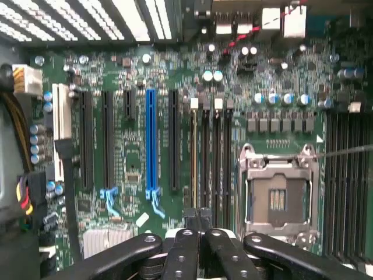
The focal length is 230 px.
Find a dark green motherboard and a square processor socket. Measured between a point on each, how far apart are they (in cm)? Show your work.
Dark green motherboard: at (134, 146), depth ≈ 21.5 cm
Square processor socket: at (279, 195), depth ≈ 21.1 cm
Gap across the image ≈ 14.1 cm
Depth gap = 21.5 − 21.1 = 0.4 cm
Distance = √(gap across the image² + depth gap²) = √(14.1² + 0.4²) = 14.1 cm
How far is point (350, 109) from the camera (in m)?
0.19
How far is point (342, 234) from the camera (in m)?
0.21
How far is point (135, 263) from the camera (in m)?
0.09
